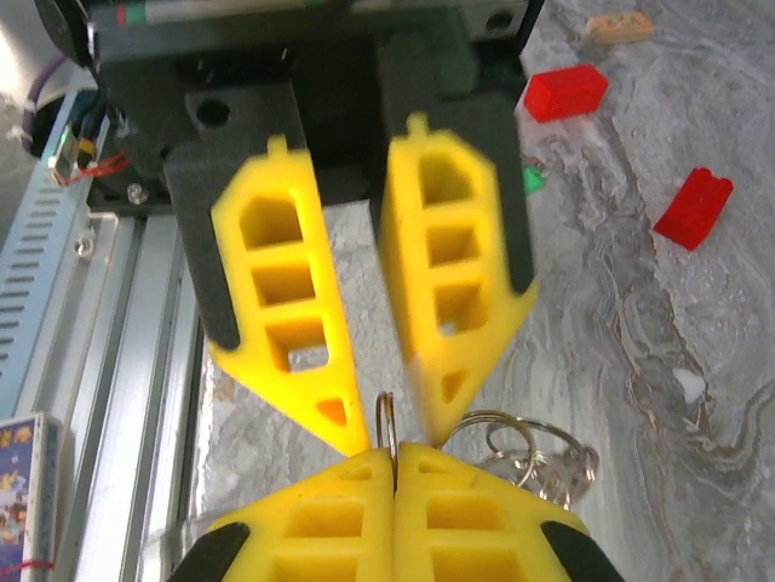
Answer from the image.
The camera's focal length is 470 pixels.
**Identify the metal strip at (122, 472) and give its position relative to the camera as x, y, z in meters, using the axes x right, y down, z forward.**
(-0.138, 0.094, 0.243)

